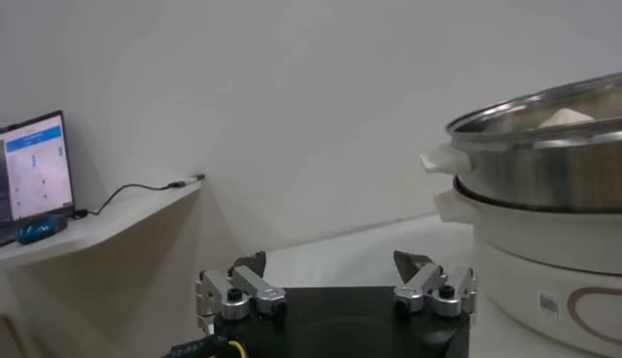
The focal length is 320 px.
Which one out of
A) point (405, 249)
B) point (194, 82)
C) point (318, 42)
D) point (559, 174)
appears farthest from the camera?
point (194, 82)

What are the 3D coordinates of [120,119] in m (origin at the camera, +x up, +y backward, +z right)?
(0.145, -0.735, -0.448)

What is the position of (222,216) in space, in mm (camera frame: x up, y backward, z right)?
(-82, -766, -221)

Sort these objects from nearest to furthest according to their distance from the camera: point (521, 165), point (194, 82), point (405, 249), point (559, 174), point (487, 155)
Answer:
point (559, 174) → point (521, 165) → point (487, 155) → point (405, 249) → point (194, 82)

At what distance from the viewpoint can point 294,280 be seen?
23.25 inches

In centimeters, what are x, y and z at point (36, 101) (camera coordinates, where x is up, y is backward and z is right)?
(19.0, -75.0, -66.0)

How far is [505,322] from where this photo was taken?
35.4 centimetres

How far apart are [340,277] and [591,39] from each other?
0.637 meters

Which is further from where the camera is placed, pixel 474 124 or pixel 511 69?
pixel 511 69

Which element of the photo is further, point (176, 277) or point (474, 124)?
point (176, 277)

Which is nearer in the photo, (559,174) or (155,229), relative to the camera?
(559,174)

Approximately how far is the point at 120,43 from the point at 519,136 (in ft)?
2.561

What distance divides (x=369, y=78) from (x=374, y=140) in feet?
0.421

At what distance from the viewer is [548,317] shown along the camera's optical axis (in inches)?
11.67

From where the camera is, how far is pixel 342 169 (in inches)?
27.91

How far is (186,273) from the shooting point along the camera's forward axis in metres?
0.817

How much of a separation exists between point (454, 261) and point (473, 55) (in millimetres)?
399

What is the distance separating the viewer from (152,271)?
2.709 ft

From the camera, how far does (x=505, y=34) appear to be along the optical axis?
604 millimetres

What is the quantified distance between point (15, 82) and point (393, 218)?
93.8cm

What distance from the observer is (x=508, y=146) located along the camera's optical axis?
273mm

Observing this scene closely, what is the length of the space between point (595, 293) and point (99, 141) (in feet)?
2.991

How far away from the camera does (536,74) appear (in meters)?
0.614
